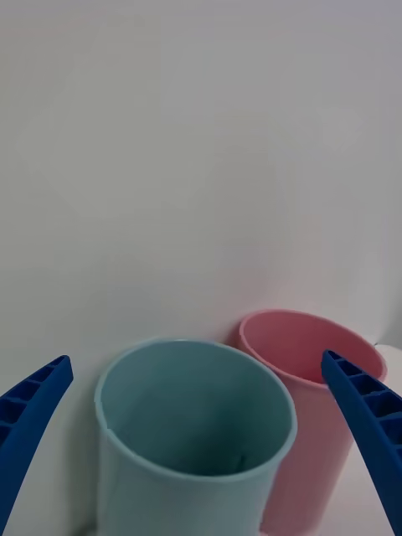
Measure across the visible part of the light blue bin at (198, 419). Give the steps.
True size ≈ 14.2 cm
Opposite edges: (100, 438), (295, 438)
Size in pixels = 295 - 100 = 195 px
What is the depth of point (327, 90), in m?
0.380
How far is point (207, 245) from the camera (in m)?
0.340
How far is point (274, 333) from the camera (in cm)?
45.5
